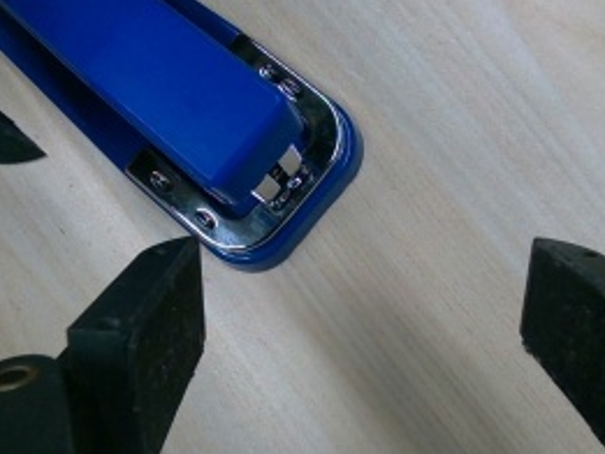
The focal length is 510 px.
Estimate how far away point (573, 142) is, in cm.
14.8
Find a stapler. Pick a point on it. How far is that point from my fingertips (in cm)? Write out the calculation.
Where the fingertips would meet: at (359, 267), depth ≈ 11.2 cm
Stapler: at (223, 133), depth ≈ 9.6 cm
Ahead = object depth - fingertip depth = 9.6 - 11.2 = -1.6 cm
Right of the fingertips ≈ -2.7 cm
Down from the fingertips ≈ -2.7 cm
Total distance = √(ahead² + right² + down²) = √((-1.6)² + (-2.7)² + (-2.7)²) = 4.1 cm
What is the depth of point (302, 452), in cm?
14.6
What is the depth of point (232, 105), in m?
0.10
